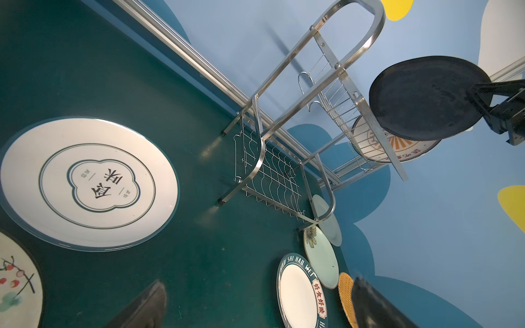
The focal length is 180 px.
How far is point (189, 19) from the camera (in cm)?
44.3
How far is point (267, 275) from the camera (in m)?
0.41
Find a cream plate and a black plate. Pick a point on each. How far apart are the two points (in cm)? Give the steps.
Cream plate: at (90, 185), depth ≈ 25.2 cm
Black plate: at (422, 106), depth ≈ 36.9 cm
Offset in the image plane ≈ 58.0 cm
Depth offset = 36.9 − 25.2 = 11.7 cm
Distance = √(offset in the image plane² + depth offset²) = √(58.0² + 11.7²) = 59.2 cm
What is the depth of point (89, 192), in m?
0.25
